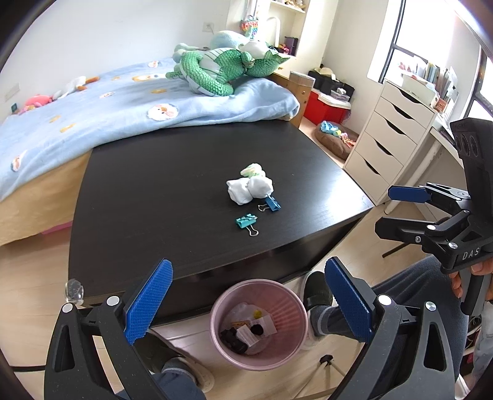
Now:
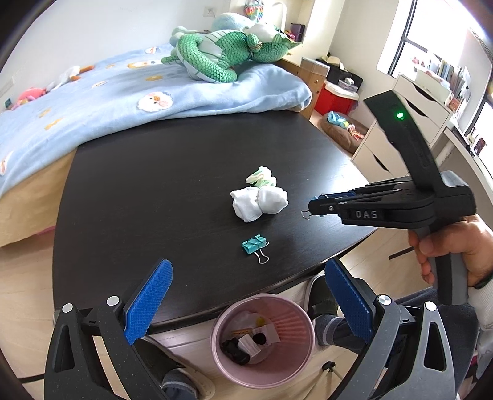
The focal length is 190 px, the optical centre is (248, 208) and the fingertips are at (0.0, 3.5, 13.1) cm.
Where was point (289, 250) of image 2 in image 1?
[276, 227]
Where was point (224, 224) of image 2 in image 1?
[221, 206]
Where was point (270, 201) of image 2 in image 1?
[258, 186]
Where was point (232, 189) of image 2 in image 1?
[228, 179]
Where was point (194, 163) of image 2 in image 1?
[198, 162]
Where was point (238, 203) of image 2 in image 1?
[232, 189]
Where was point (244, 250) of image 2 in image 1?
[237, 225]
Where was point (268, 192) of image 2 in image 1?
[256, 179]
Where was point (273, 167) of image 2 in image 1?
[263, 164]
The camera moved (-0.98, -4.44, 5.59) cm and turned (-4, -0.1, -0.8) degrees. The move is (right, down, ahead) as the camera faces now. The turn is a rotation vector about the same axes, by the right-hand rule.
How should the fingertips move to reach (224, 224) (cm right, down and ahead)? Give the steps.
In image 1: (221, 206)
Lens distortion: small
Without the rotation = (221, 206) rotated by (4, 0.1, 0.8) degrees = (221, 192)
Disparity in y = 192 - 224 = -32 px
Pixels from centre = 192 - 208 = -16 px
Depth = (focal length * move down - pixels from centre * move ahead) / disparity = (190 * (-4.44) - (-16) * 5.59) / (-32) = (-843.6 - (-89.44)) / (-32) = -754.16 / (-32) = 23.6 cm
Right of the camera = (x - centre x) * depth / focal length = (224 - 248) * 23.6 / 190 = -3.0 cm
Down from the camera = (y - centre y) * depth / focal length = (224 - 208) * 23.6 / 190 = 2.0 cm
Offset = (right, down, depth) - fingertips = (-3.0, 2.0, 23.6) - (0.0, 3.5, 13.1) = (-3.0, -1.5, 10.5) cm
Between the fingers? no
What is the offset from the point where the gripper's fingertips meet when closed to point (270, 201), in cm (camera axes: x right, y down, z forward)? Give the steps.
In image 1: (258, 186)
Lens distortion: small
Without the rotation = (258, 186) rotated by (4, 0.1, 0.8) degrees = (259, 173)
Disparity in y = 173 - 201 = -28 px
Pixels from centre = 173 - 208 = -35 px
Depth = (focal length * move down - pixels from centre * move ahead) / disparity = (190 * (-4.44) - (-35) * 5.59) / (-28) = (-843.6 - (-195.65)) / (-28) = -647.95 / (-28) = 23.1 cm
Right of the camera = (x - centre x) * depth / focal length = (270 - 248) * 23.1 / 190 = 2.7 cm
Down from the camera = (y - centre y) * depth / focal length = (201 - 208) * 23.1 / 190 = -0.9 cm
Offset = (right, down, depth) - fingertips = (2.7, -0.9, 23.1) - (0.0, 3.5, 13.1) = (2.7, -4.4, 10.0) cm
Between the fingers? no
